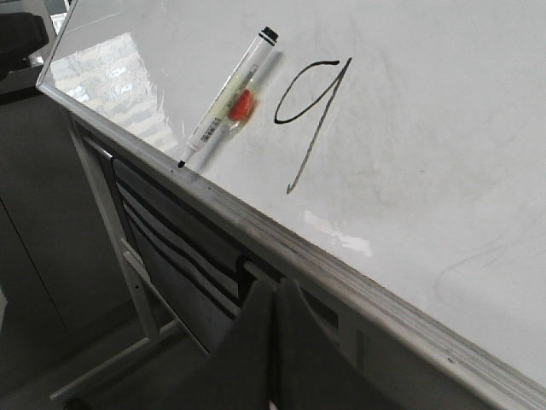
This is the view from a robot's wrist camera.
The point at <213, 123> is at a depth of 34.9 cm.
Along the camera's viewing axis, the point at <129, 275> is 111.3 cm out.
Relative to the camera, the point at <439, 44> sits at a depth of 25.4 cm.
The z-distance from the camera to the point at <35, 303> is 116.6 cm.
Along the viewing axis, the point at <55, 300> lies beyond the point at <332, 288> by 94.1 cm.
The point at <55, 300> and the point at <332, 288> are 117.4 cm apart.
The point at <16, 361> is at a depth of 120.2 cm.
